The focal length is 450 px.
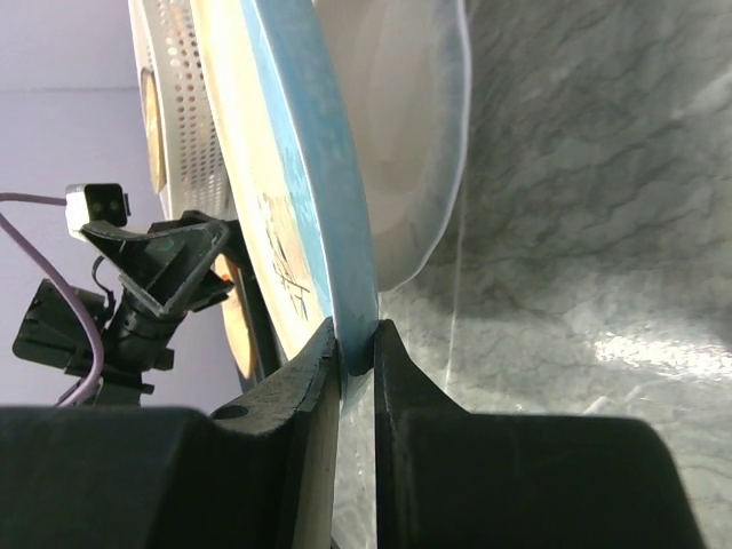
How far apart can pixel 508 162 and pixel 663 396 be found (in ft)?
0.318

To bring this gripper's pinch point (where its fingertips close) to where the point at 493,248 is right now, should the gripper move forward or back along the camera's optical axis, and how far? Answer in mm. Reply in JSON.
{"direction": "forward", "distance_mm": 43}

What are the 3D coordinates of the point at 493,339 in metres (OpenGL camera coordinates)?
(0.054, -0.030, -0.203)

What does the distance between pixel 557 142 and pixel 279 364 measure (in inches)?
20.18

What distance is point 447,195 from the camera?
194mm

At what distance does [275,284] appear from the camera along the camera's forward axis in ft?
0.814

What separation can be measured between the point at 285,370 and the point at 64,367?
0.400 m

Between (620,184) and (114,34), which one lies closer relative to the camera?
(620,184)

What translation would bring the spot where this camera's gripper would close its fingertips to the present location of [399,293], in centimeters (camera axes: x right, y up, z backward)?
(2.0, 0.6, -12.2)

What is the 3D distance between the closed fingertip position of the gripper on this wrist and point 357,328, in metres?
0.032

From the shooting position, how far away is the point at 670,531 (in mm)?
28

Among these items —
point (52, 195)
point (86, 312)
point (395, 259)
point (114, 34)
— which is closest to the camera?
point (395, 259)

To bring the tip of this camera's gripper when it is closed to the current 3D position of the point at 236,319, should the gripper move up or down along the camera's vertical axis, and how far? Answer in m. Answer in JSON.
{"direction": "down", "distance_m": 0.061}

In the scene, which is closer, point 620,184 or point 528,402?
point 620,184

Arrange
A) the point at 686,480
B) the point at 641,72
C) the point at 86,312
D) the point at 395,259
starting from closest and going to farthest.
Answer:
the point at 686,480
the point at 641,72
the point at 395,259
the point at 86,312

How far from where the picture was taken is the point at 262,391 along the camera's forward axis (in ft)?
0.279

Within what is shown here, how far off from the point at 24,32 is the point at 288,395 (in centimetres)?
79.8

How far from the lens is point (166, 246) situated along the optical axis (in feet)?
1.130

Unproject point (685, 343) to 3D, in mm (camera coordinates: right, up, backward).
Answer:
(89, -21, -128)

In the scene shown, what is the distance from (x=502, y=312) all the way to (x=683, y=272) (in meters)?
0.078

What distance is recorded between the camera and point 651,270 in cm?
13.3

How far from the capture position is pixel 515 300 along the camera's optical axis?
18.6cm

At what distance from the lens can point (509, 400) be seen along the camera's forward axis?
0.201 metres

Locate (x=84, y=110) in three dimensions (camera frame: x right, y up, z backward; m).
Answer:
(-0.505, 0.281, -0.773)

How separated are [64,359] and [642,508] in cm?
47.3

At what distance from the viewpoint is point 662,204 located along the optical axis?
0.127 m

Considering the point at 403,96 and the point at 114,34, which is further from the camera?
the point at 114,34
